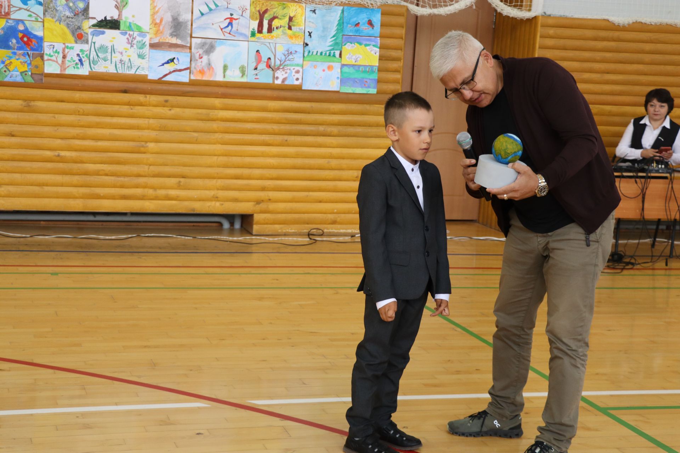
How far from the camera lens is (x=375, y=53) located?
21.6 feet

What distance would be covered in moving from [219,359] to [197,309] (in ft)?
2.83

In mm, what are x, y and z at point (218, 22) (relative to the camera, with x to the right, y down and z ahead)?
(-1110, -1866, 6199)

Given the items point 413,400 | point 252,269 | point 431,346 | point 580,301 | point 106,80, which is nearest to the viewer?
point 580,301

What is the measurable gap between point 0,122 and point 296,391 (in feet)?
14.6

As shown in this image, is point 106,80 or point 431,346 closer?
point 431,346

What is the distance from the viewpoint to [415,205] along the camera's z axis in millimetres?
2355

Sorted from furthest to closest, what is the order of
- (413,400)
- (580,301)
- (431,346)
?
1. (431,346)
2. (413,400)
3. (580,301)

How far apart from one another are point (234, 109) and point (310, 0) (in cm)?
124

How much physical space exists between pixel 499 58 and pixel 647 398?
5.69 ft

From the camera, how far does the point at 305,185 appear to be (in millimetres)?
6645

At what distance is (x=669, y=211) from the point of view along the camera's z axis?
19.5 feet

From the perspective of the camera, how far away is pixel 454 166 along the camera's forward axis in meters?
7.67

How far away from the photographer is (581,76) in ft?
22.7

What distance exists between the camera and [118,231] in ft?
21.1

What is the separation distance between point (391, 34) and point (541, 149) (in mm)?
4667

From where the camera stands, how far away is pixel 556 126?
2158 millimetres

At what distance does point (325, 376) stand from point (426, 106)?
1411 millimetres

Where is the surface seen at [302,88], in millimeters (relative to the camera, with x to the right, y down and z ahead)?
(-362, -1325, 6504)

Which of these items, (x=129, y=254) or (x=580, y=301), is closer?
(x=580, y=301)

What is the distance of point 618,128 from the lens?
7039 mm

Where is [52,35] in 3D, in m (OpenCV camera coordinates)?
(-2.51, -1.67, 5.91)

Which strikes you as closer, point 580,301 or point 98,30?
point 580,301
